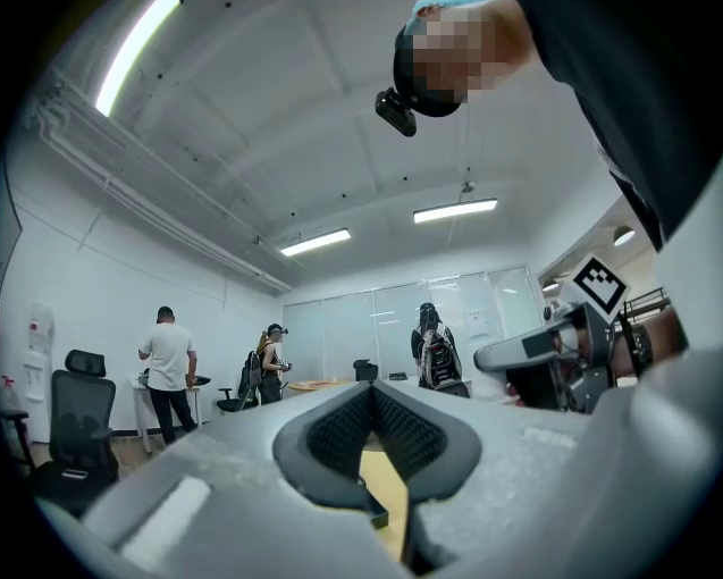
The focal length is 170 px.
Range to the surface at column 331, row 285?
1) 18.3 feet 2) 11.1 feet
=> 2) 11.1 feet
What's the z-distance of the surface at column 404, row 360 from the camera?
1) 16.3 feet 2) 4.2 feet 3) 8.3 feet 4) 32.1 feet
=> 3) 8.3 feet
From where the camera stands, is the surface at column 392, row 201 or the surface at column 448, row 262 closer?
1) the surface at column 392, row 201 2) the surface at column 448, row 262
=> 1) the surface at column 392, row 201
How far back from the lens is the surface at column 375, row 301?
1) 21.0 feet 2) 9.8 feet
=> 2) 9.8 feet
